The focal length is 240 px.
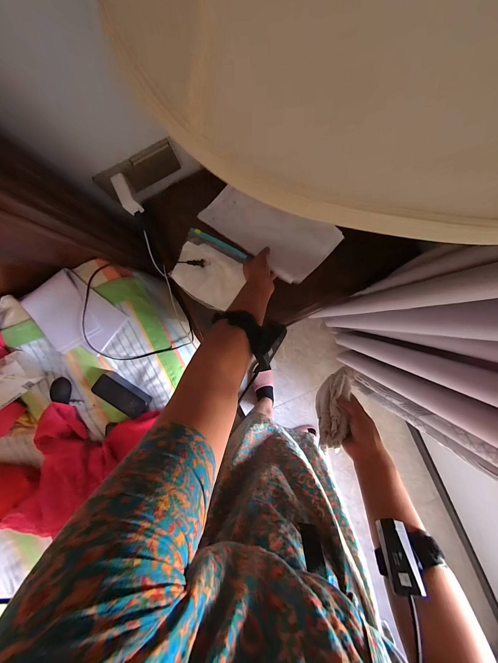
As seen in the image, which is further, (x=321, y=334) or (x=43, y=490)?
(x=321, y=334)

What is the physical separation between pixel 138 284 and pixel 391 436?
1.427 meters

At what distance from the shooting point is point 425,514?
1.319 metres

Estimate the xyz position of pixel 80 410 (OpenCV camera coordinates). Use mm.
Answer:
(-434, 206, 627)

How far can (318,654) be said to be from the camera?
16.6 cm

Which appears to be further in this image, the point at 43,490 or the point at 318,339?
the point at 318,339

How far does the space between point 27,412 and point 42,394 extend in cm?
7.0

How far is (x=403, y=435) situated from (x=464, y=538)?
0.580 meters

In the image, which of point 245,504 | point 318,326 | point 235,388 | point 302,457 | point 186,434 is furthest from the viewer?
point 318,326

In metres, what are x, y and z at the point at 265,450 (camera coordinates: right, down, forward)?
(0.043, 0.304, 0.618)

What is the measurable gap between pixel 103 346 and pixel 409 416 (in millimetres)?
866

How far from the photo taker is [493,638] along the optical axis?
1245 mm

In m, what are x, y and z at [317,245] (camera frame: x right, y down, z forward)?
(0.165, -0.209, 0.589)

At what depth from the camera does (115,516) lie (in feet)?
0.517

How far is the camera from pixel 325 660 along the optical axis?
16.3 centimetres

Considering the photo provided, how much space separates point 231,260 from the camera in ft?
2.017

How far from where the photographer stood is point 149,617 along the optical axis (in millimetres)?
125

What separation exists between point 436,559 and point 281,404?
925mm

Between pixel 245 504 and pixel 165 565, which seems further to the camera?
pixel 245 504

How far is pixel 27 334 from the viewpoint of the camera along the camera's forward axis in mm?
622

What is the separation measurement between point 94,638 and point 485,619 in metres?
2.211

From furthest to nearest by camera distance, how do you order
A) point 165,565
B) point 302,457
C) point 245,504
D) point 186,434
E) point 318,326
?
point 318,326 → point 302,457 → point 245,504 → point 186,434 → point 165,565

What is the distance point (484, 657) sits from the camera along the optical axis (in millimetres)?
255
